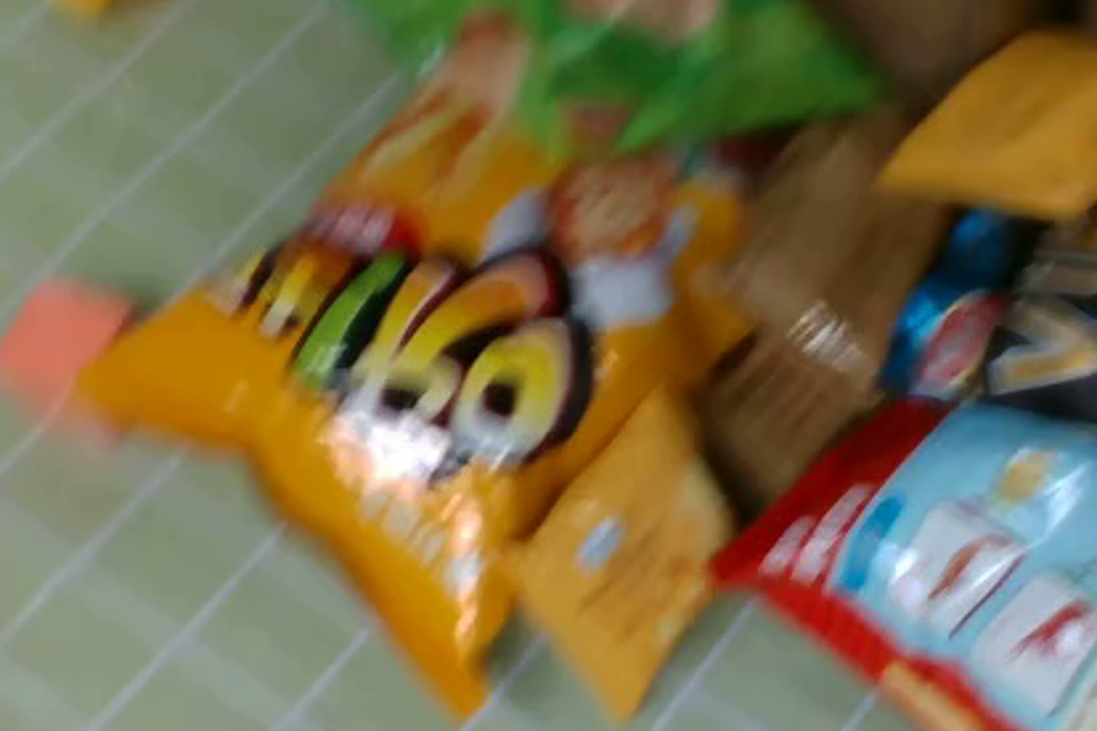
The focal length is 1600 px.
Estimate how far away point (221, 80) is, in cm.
63.4
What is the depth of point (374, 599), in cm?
48.7
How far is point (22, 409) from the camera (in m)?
0.560
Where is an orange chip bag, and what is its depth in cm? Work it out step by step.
Position in the image: (414, 366)
Endpoints: (297, 520), (597, 159)
Size in pixels = sqrt((597 - 297)^2 + (520 - 159)^2) = 469 px
Actual size: about 14.3 cm
Distance from the camera = focal length * actual size / size in pixels = 1600 * 14.3 / 469 = 48.8 cm
